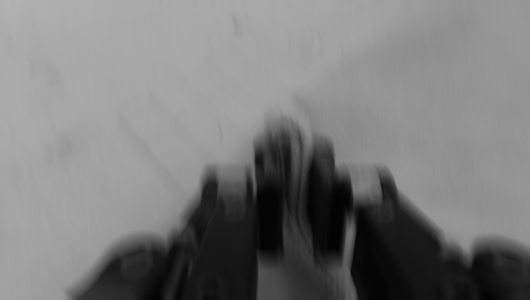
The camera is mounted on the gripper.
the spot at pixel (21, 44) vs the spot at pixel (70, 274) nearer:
spot at pixel (70, 274)
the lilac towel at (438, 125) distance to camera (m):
0.145
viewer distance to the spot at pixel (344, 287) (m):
0.086
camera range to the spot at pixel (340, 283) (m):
0.086
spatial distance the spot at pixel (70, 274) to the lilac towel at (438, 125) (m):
0.183
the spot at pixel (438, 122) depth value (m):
0.147
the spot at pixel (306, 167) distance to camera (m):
0.094
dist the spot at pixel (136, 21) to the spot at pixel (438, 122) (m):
0.198
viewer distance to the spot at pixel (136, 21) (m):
0.182
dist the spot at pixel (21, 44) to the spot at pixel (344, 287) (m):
0.221
